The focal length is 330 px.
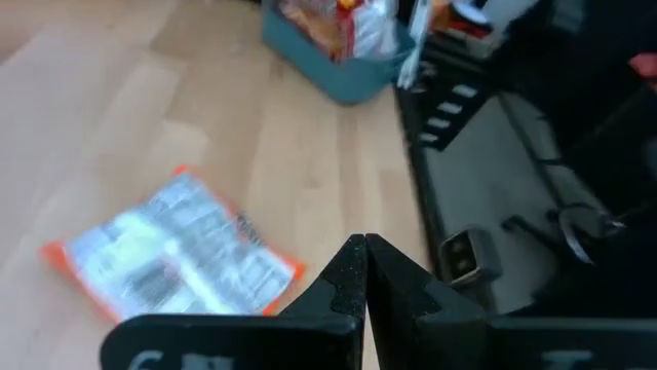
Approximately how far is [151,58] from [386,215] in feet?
1.049

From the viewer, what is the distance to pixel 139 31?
397 millimetres

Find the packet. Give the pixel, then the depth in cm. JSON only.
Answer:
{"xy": [169, 258], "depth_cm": 22.0}

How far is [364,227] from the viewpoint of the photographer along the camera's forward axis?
34.0 cm

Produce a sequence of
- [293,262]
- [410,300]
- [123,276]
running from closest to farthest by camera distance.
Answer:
[410,300]
[123,276]
[293,262]

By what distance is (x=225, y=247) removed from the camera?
243 mm

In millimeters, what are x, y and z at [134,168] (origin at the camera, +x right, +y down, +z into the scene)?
(-171, -18, 288)

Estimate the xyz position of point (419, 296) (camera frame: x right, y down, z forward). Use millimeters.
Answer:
(17, 21, 65)

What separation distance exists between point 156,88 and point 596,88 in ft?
9.120

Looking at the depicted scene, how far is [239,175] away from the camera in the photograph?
32.3 cm

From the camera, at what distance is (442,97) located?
672 mm

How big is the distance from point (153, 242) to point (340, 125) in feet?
0.879

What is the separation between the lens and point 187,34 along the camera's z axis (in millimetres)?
426

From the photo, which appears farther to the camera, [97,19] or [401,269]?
[97,19]

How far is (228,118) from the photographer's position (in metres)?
0.362

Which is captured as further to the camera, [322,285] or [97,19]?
[97,19]

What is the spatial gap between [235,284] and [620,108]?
2.721 metres

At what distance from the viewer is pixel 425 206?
1.270 feet
